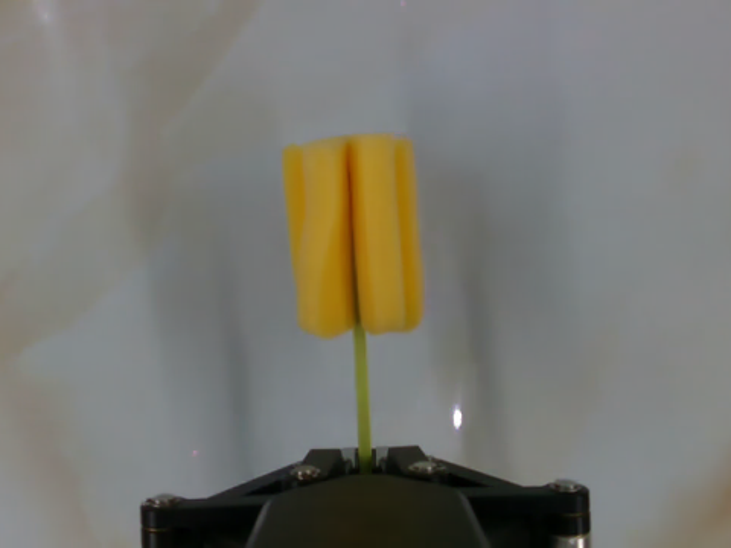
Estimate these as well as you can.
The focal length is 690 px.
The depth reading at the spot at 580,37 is 31.4 centimetres.
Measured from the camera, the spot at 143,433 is 32.6 centimetres away.
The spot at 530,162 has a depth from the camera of 31.7 centimetres.
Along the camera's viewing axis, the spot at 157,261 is 32.1 centimetres out.
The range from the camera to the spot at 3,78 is 31.7 centimetres.
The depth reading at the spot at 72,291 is 32.2 centimetres.
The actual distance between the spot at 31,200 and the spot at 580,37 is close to 26.2 centimetres.
